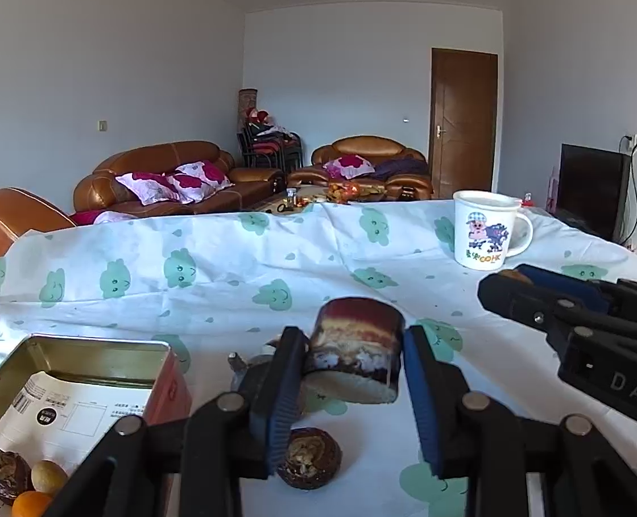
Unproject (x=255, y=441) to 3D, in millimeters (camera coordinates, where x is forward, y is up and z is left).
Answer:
(72, -43, 16)

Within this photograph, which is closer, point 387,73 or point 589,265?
point 589,265

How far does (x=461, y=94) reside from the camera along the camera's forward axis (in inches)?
149.77

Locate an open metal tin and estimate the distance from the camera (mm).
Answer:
(78, 351), 221 mm

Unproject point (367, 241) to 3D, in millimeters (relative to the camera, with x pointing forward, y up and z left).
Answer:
(495, 24, -70)

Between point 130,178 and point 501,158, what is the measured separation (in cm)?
412.0

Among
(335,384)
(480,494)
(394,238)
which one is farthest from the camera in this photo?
(394,238)

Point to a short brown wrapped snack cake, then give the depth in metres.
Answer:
[355,346], 0.108 metres

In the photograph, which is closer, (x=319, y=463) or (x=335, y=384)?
(x=335, y=384)

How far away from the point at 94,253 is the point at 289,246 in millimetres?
277

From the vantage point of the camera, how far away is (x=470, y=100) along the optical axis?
12.464ft

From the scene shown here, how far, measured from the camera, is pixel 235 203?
9.492 ft

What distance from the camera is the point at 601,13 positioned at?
118.8 centimetres

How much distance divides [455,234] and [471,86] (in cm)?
427.1

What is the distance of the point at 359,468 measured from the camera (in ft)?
0.58

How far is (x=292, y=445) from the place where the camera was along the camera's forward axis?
17.2 centimetres

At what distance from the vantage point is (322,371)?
0.10m

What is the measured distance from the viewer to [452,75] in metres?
3.75

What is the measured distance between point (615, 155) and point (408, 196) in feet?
7.49
